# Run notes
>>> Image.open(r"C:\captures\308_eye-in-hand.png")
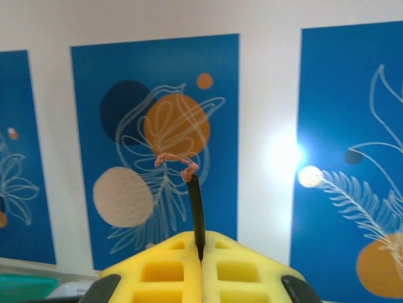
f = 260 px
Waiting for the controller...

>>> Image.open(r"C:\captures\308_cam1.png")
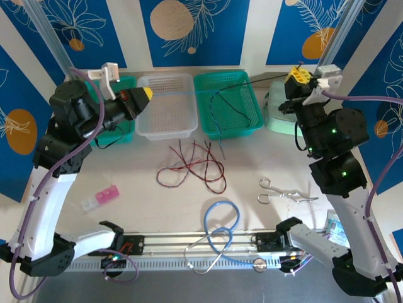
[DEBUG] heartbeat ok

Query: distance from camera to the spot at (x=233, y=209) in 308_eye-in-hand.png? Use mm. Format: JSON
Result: {"result_mm": 626}
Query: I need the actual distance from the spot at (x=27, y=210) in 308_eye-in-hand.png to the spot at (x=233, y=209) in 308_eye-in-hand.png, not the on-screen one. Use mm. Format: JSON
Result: {"result_mm": 606}
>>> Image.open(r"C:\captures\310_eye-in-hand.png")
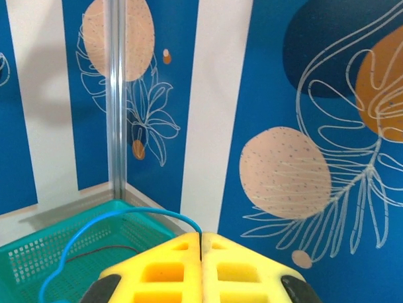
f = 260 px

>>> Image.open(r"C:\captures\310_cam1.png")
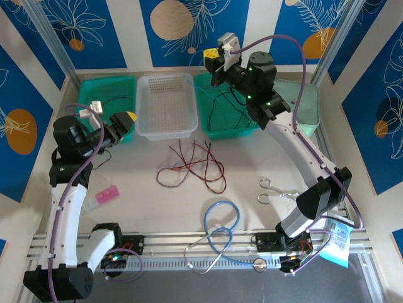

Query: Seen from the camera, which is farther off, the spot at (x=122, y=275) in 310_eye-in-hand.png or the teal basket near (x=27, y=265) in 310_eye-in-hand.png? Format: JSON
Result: {"result": "teal basket near (x=27, y=265) in 310_eye-in-hand.png"}
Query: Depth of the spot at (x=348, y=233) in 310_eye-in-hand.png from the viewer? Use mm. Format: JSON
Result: {"result_mm": 404}
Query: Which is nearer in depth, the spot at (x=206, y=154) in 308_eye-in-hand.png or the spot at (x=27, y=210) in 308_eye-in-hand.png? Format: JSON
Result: {"result": "spot at (x=206, y=154) in 308_eye-in-hand.png"}
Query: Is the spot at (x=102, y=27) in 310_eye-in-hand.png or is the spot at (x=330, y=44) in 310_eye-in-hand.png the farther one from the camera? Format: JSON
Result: {"result": "spot at (x=102, y=27) in 310_eye-in-hand.png"}
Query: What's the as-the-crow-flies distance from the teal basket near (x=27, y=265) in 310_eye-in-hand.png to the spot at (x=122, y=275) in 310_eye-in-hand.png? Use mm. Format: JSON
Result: {"result_mm": 705}
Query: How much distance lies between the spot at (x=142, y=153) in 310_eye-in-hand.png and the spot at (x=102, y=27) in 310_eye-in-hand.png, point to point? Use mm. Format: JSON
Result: {"result_mm": 347}
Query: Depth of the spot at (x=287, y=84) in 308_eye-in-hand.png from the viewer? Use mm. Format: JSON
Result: {"result_mm": 550}
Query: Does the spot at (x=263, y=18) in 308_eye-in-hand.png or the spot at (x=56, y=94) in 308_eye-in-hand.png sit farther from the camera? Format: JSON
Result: {"result": "spot at (x=56, y=94) in 308_eye-in-hand.png"}
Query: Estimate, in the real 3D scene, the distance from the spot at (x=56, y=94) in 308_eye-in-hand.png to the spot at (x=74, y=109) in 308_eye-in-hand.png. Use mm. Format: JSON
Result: {"result_mm": 62}
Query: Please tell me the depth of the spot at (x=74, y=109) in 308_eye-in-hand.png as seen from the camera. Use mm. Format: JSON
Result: {"result_mm": 662}
